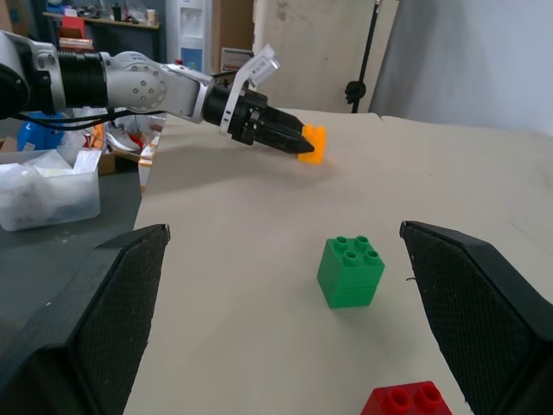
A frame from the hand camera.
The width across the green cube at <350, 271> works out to 4.8 cm.
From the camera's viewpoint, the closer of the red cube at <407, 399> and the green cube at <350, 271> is the red cube.
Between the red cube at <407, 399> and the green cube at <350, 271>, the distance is 9.2 cm.
